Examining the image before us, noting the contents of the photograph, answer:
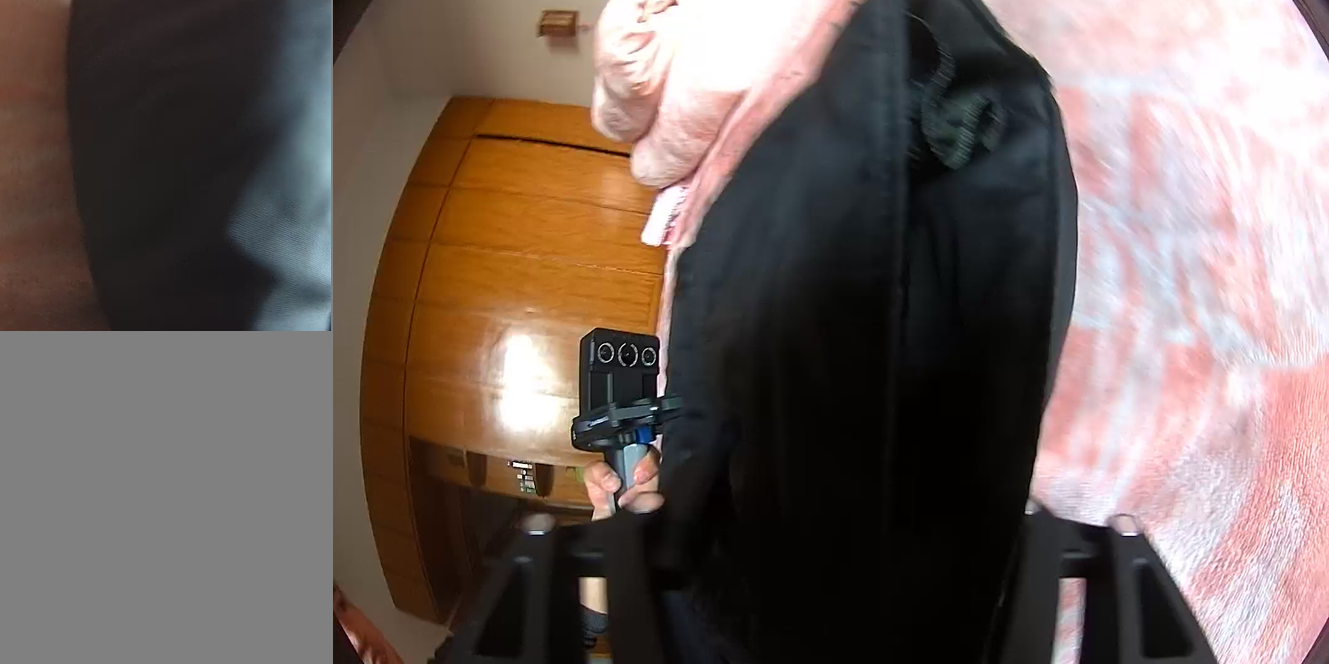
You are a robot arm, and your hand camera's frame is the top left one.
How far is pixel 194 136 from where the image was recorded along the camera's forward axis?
70 mm

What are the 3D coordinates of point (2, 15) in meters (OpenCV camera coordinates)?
(-0.064, -0.054, 0.108)

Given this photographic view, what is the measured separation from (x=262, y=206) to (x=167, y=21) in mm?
48

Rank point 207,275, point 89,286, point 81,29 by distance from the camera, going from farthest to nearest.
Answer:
point 89,286 → point 81,29 → point 207,275

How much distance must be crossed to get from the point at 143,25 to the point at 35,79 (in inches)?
2.17

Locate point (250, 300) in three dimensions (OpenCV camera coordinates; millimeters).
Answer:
(16, 27, 64)

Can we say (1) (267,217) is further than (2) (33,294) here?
No

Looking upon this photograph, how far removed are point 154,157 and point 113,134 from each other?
13mm

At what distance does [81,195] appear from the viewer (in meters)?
0.087

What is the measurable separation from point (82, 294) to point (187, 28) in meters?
0.092

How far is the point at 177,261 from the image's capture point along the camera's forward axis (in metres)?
0.068

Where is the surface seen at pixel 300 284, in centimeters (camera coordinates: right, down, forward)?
(2.8, 2.6, 6.7)

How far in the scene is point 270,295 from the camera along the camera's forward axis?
0.212 feet

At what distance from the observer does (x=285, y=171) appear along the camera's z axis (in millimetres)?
68

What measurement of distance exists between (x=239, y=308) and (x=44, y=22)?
11.8 centimetres

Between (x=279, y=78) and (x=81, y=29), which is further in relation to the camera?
(x=81, y=29)

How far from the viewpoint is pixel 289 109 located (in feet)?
0.226

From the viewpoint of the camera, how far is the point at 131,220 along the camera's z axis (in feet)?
0.245

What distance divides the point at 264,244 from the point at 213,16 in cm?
5.2

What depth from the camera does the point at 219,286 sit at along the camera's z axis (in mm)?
65

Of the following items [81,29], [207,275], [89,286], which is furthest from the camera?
[89,286]

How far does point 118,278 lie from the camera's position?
76 mm
